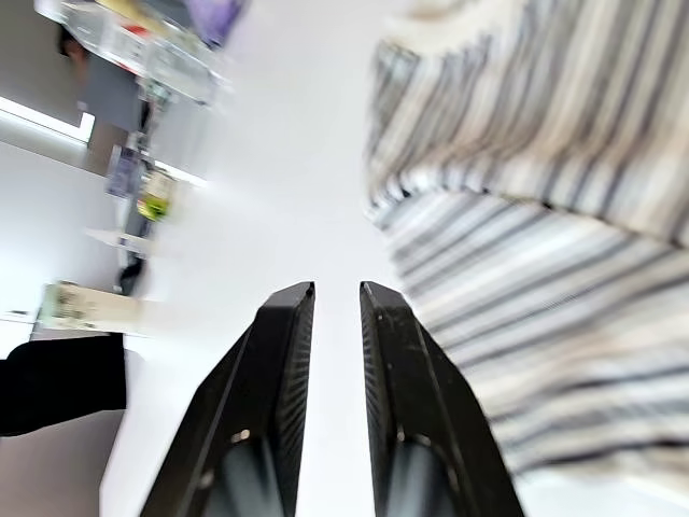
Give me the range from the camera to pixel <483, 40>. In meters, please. About 0.181 m.
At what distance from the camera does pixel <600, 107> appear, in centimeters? It's 13.2 cm away.
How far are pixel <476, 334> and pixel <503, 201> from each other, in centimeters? About 6.2 cm, straight-line.
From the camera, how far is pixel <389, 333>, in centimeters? Pixel <389, 333> sits about 6.9 cm away.
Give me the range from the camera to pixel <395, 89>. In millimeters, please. Roughly 223 mm.
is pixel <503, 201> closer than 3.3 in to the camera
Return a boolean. False
